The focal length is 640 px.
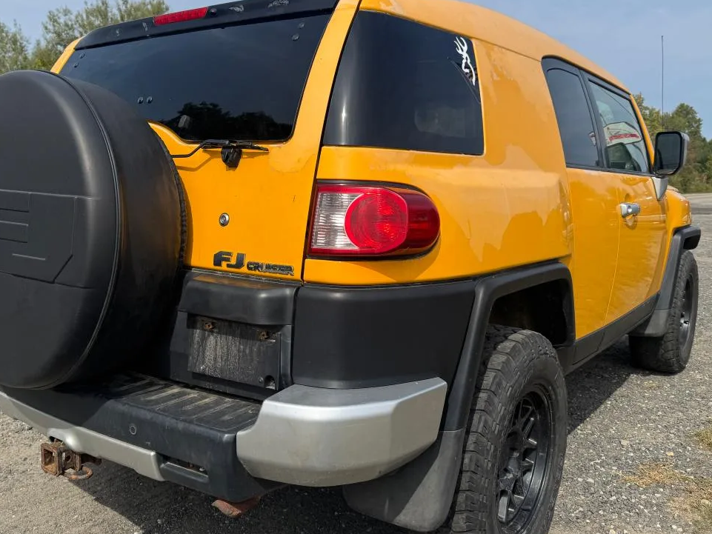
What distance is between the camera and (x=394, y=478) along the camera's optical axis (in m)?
2.01

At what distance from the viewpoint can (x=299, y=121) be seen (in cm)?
192

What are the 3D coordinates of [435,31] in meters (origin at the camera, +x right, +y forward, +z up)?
(0.27, 2.18, 0.80)

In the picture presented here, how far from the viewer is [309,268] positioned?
1.85 metres

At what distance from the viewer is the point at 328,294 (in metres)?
1.80

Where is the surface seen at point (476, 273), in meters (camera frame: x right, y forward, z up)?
(0.39, 2.07, -0.02)

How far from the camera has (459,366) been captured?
6.66 feet

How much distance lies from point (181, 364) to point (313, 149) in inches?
32.5

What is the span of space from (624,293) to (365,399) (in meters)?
2.29

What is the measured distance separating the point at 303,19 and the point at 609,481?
255 cm

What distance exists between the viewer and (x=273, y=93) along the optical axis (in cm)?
205

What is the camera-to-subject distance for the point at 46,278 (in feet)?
6.16

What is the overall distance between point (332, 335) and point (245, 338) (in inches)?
12.5

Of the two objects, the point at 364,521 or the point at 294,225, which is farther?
the point at 364,521

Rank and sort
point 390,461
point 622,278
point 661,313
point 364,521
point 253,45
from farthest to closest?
1. point 661,313
2. point 622,278
3. point 364,521
4. point 253,45
5. point 390,461

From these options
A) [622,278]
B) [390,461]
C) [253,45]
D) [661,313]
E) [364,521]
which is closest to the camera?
[390,461]

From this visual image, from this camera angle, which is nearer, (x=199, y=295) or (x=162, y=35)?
(x=199, y=295)

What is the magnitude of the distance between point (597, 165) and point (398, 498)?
6.85ft

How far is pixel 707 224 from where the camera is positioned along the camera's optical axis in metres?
18.1

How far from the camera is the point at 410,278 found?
1882 mm

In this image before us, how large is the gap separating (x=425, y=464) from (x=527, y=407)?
0.72 m

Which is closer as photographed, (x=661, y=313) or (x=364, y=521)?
(x=364, y=521)

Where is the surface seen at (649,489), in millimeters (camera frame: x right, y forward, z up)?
(1386, 3074, -1053)
